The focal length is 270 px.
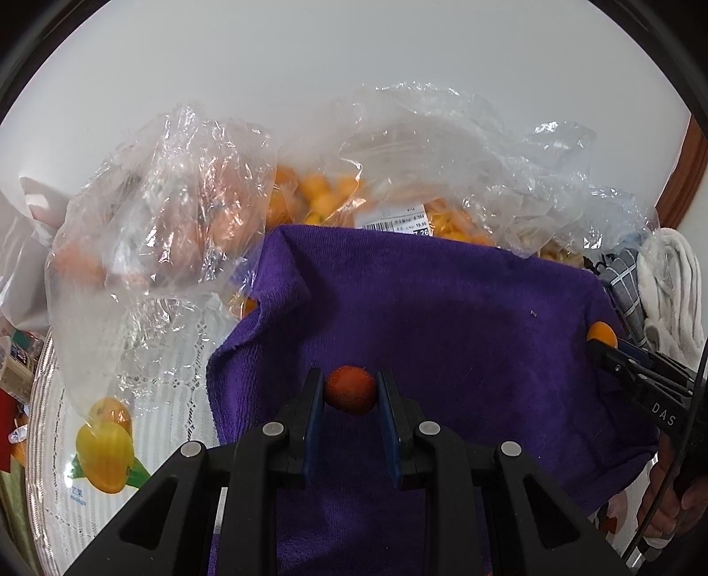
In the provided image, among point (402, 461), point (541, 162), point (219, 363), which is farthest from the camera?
point (541, 162)

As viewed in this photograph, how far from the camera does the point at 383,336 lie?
0.171 meters

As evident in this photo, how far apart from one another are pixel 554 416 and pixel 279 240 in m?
0.231

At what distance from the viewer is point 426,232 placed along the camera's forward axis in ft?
0.642

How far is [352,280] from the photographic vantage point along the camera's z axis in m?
0.187

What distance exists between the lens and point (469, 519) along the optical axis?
0.134ft

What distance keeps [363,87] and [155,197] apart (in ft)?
0.603

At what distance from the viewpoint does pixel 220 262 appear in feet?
0.496

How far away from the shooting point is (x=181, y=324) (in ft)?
0.523

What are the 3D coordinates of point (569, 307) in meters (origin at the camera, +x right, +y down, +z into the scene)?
(0.224, 0.000, 0.211)

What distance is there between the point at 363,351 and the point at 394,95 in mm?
203

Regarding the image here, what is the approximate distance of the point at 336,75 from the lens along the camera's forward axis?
6.65 inches

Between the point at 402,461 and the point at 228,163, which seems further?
the point at 228,163

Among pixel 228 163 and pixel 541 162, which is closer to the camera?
pixel 228 163

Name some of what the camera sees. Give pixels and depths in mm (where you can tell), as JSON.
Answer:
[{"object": "crumpled clear bag", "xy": [155, 213]}, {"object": "purple towel", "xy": [443, 319], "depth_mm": 184}, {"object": "small red berry-like fruit", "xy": [351, 390], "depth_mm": 108}, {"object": "tablecloth", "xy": [133, 399], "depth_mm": 124}]

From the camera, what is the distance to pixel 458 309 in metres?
0.192

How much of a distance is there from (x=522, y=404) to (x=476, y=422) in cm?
4.4

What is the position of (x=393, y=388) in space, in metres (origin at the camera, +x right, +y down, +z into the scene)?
(0.016, 0.031, 0.098)
